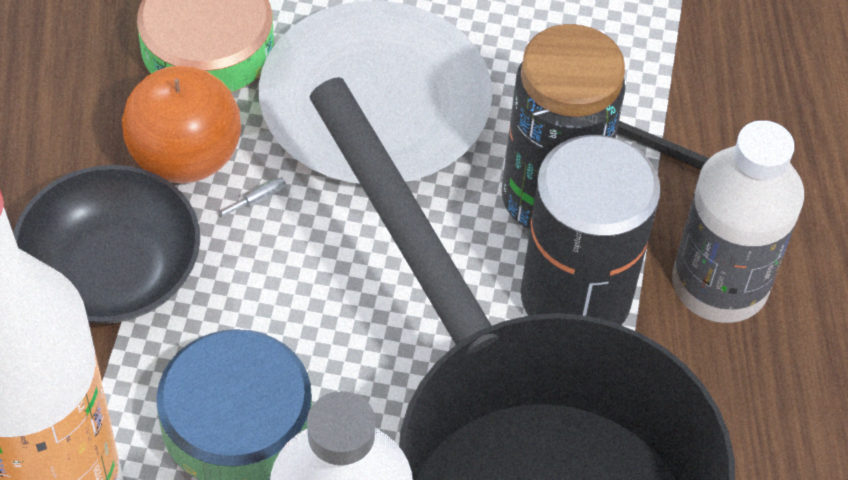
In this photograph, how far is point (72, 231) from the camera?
108.4 centimetres

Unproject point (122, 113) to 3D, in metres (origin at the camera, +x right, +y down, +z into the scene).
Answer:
(-0.189, -0.079, 1.141)

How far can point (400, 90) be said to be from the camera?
1154 millimetres

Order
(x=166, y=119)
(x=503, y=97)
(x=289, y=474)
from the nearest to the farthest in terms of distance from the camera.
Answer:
(x=289, y=474)
(x=166, y=119)
(x=503, y=97)

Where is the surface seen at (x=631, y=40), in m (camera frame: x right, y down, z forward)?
(0.136, -0.130, 1.189)

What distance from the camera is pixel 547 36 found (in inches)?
39.96

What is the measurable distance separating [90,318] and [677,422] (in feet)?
1.090

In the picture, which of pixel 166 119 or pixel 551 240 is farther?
pixel 166 119

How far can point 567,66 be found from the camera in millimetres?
1004

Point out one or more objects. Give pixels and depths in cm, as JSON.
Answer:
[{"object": "jar", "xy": [559, 104], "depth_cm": 99.5}, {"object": "bowl", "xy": [113, 238], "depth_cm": 108.4}]

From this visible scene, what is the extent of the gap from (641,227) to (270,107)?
0.900 feet

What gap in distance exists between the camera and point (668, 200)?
1.120 metres

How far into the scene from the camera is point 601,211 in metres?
0.965

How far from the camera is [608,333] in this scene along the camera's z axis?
0.963 m

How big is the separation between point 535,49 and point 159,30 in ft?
0.852

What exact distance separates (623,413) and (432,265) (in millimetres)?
145

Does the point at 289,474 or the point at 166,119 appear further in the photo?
the point at 166,119

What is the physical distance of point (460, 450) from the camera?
1.015m
